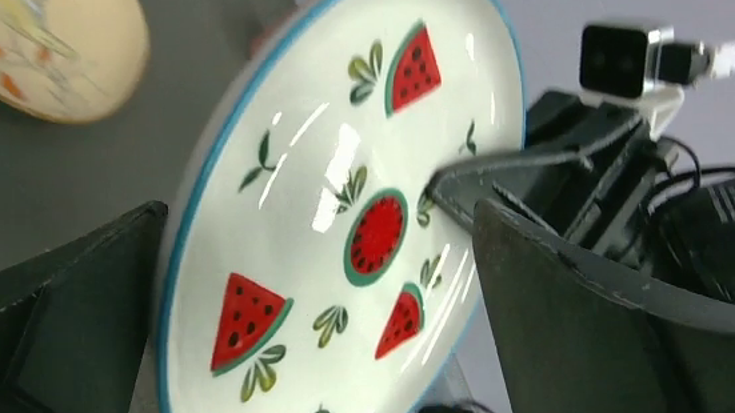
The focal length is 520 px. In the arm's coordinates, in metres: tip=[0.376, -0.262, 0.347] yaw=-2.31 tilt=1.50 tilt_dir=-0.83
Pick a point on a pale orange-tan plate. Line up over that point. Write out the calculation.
Pale orange-tan plate: at (22, 5)
Spot straight below the gripper: (278, 227)
Error right in the image ≈ -0.035 m
Error up in the image ≈ 0.273 m
Image right, in the arm's axes = (cos(yaw), sin(yaw)) = (cos(-2.31), sin(-2.31)) = (-0.674, -0.739)
Image up, in the arm's axes = (-sin(yaw), cos(yaw)) = (0.739, -0.674)
Move = error right × image right + error up × image up = -0.035 × (-0.674, -0.739) + 0.273 × (0.739, -0.674) = (0.225, -0.158) m
Target = tip + move = (0.376, -0.262) + (0.225, -0.158) = (0.601, -0.420) m
Length of the move = √(0.225² + (-0.158)²) = 0.275 m
Lined up before the move (within 0.02 m)? 0.275 ≥ 0.02, so no
